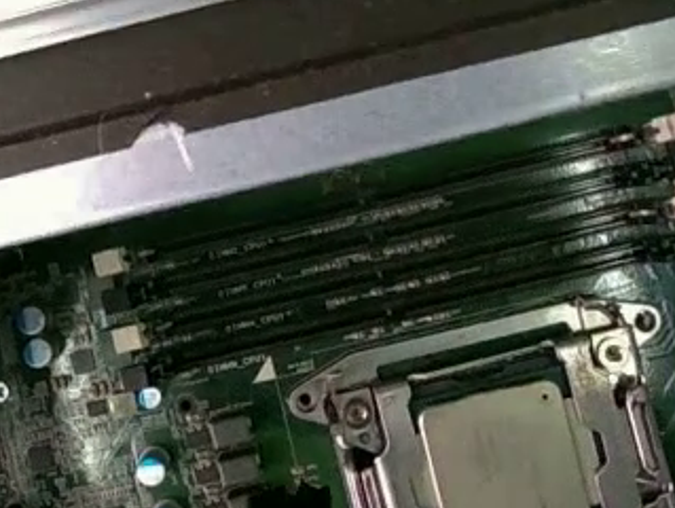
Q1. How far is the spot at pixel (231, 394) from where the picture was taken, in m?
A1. 0.232

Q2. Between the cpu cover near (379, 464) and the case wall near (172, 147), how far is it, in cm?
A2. 16.5

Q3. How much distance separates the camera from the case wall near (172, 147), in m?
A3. 0.082

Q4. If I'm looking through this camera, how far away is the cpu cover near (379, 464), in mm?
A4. 231

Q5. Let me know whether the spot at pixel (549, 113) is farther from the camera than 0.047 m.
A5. yep

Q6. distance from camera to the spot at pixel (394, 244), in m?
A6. 0.234

